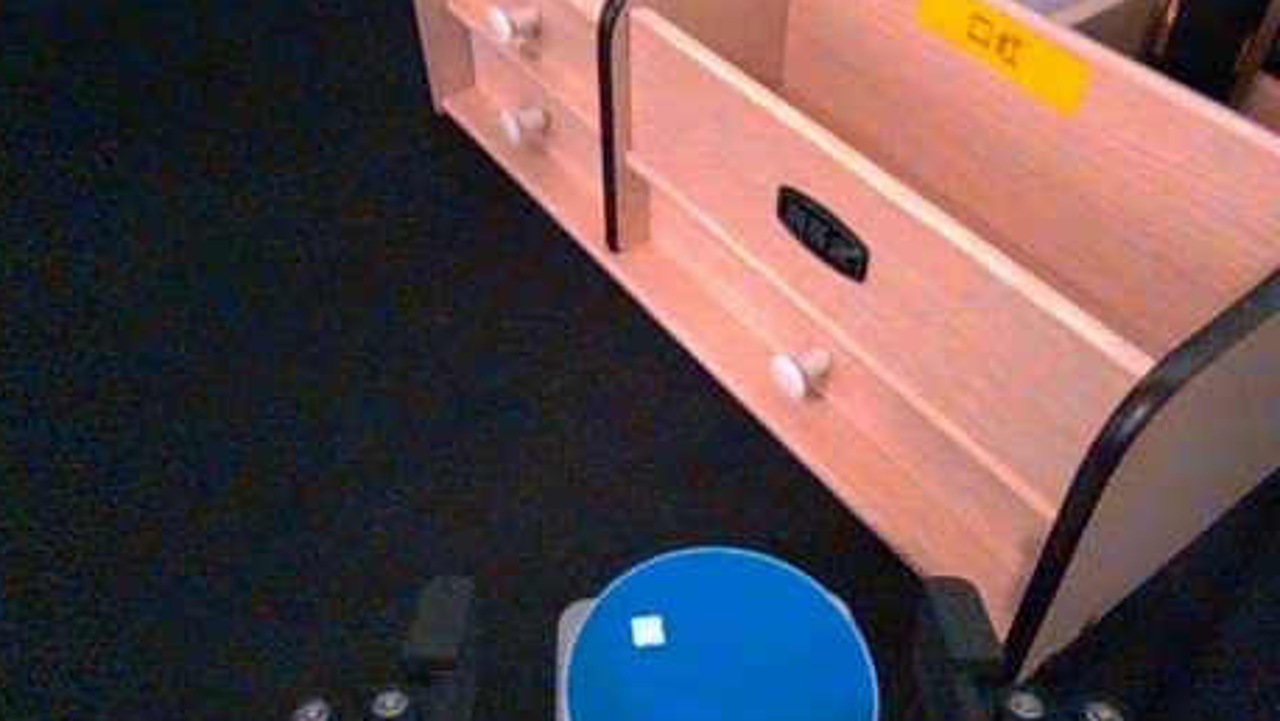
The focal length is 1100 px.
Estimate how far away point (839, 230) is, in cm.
24.4
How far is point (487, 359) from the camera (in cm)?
31.9
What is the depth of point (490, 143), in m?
0.39
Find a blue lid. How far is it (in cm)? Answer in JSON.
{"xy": [719, 674], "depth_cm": 18.4}
